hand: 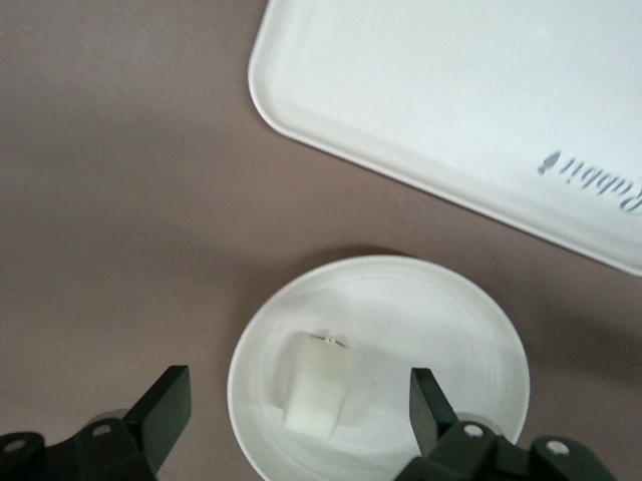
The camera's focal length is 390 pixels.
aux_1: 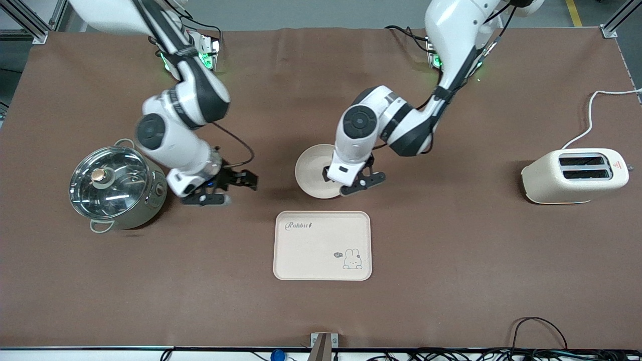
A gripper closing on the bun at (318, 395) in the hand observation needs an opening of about 35 millimeters.
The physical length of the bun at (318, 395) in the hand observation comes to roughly 64 millimeters.
